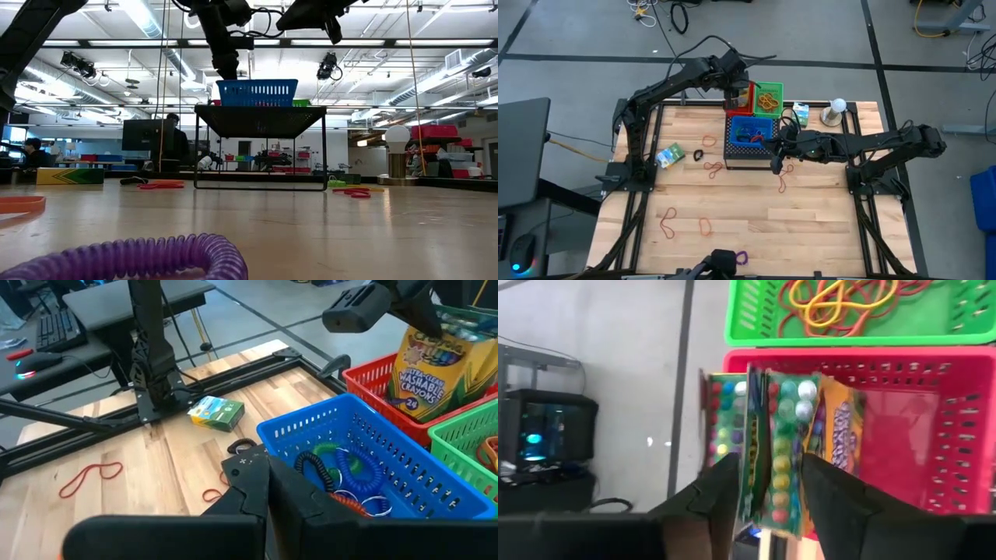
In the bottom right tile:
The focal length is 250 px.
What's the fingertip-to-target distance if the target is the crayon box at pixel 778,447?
0.3 in.
